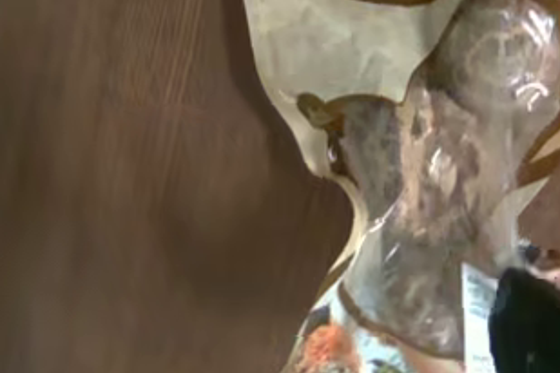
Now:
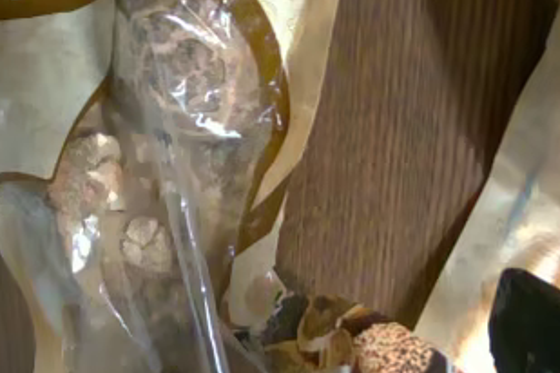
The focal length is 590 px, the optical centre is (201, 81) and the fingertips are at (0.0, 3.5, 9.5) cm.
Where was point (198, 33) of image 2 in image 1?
[531, 32]
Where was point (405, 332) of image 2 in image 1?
out of view
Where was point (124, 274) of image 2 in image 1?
[420, 189]
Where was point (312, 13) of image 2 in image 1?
out of view
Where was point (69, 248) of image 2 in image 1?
[401, 153]
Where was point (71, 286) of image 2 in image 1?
[395, 177]
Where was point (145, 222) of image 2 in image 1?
[445, 156]
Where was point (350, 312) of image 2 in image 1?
out of view
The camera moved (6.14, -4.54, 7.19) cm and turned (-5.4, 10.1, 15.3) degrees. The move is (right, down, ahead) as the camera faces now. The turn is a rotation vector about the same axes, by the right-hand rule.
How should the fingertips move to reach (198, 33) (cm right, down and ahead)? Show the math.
Match in image 1: (531, 32)
Lens distortion: small
Without the rotation = (531, 32) rotated by (5.4, -10.1, -15.3) degrees = (381, -86)
Disparity in x = 381 - 198 = 183 px
Pixels from centre = 381 - 201 = 180 px
Depth = (focal length * move right - pixels from centre * move ahead) / disparity = (590 * 6.14 - 180 * 7.19) / 183 = (3622.6 - 1294.2) / 183 = 2328.4 / 183 = 12.7 cm
Right of the camera = (x - centre x) * depth / focal length = (198 - 201) * 12.7 / 590 = -0.1 cm
Down from the camera = (y - centre y) * depth / focal length = (33 - 81) * 12.7 / 590 = -1.0 cm
From the fingertips = (right, down, depth) - fingertips = (-0.1, -1.0, 12.7) - (0.0, 3.5, 9.5) = (-0.1, -4.5, 3.2) cm
Between the fingers? no
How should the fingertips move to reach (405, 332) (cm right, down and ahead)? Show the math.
Match in image 1: out of view, so can't triangulate
Estimated depth ≈ 13.3 cm
Right of the camera = (x - centre x) * depth / focal length = (405 - 201) * 13.3 / 590 = 4.6 cm
Down from the camera = (y - centre y) * depth / focal length = (332 - 81) * 13.3 / 590 = 5.7 cm
From the fingertips = (right, down, depth) - fingertips = (4.6, 5.7, 13.3) - (0.0, 3.5, 9.5) = (4.6, 2.2, 3.8) cm
Between the fingers? no
